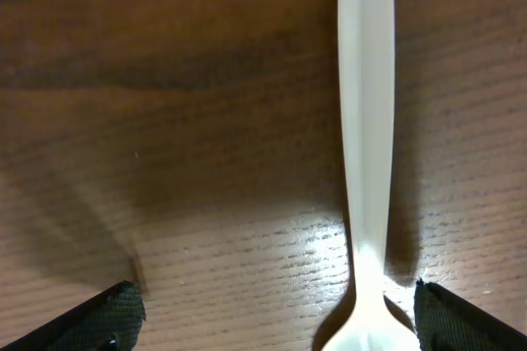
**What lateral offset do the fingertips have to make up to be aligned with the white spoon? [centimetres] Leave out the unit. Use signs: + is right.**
+3.4

